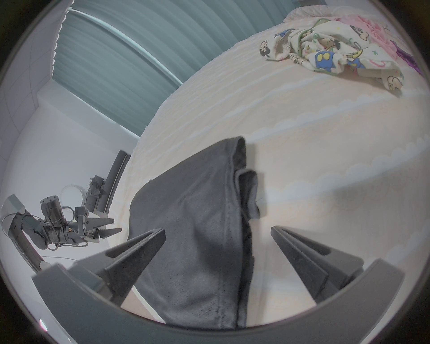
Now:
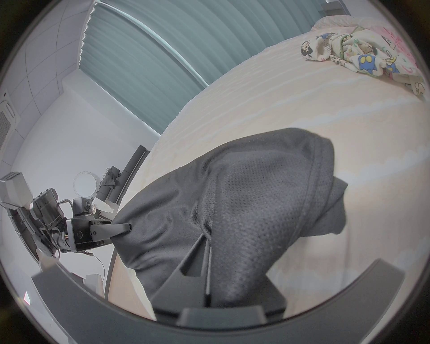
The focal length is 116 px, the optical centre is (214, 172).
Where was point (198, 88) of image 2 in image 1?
[173, 87]
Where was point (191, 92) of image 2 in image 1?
[166, 92]
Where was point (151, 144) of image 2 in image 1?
[130, 148]
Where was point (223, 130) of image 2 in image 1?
[185, 142]
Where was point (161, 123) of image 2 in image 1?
[139, 126]
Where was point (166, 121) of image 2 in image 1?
[143, 123]
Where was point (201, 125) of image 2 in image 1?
[170, 134]
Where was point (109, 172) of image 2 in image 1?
[93, 182]
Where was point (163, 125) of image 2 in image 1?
[141, 127]
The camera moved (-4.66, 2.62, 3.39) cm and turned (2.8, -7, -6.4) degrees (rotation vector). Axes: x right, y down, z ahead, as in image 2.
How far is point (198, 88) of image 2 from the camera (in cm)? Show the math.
Same point in image 1: (173, 87)
Lens distortion: too large to triangulate
Estimated depth ≈ 135.4 cm
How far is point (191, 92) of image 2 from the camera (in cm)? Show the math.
Same point in image 1: (166, 92)
Lens distortion: too large to triangulate
Estimated depth ≈ 143.4 cm
